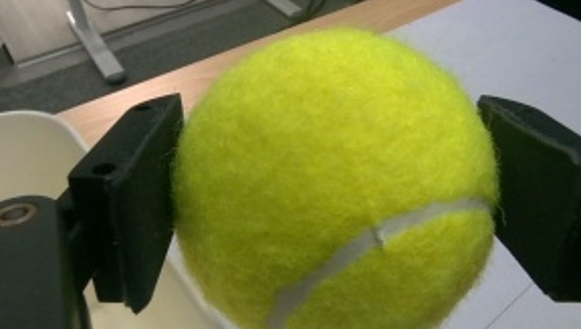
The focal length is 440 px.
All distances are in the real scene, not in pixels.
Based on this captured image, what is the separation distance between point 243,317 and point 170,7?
6.743ft

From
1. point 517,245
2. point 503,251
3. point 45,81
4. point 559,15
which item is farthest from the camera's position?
point 45,81

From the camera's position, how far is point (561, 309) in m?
0.292

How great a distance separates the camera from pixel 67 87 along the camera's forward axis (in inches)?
59.67

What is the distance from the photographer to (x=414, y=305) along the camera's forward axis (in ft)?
0.210

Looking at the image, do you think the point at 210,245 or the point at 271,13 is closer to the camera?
the point at 210,245

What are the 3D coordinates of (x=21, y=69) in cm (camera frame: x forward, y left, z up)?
(157.7, 96.3, 33.9)

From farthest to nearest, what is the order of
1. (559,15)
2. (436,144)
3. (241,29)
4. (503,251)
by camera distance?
(241,29) → (559,15) → (503,251) → (436,144)

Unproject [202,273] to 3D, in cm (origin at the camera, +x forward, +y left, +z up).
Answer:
(7.3, 1.4, -1.8)

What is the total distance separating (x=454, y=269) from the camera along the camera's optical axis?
0.065 meters

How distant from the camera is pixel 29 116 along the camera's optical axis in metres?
0.196

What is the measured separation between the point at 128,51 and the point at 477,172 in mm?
1792

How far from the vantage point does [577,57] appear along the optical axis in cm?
50.9

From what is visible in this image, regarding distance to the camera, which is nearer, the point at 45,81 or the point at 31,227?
the point at 31,227

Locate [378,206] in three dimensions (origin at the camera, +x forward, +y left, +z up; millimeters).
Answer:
(58, -12, -6)

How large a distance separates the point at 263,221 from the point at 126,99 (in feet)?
1.460

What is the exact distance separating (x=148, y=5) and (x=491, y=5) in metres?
1.684

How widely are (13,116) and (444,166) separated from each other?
7.88 inches

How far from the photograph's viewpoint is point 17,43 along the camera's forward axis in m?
1.696

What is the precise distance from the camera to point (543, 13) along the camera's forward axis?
22.69 inches

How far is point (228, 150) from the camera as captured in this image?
0.063 m

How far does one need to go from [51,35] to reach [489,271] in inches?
74.46

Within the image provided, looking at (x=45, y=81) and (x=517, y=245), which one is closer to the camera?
(x=517, y=245)
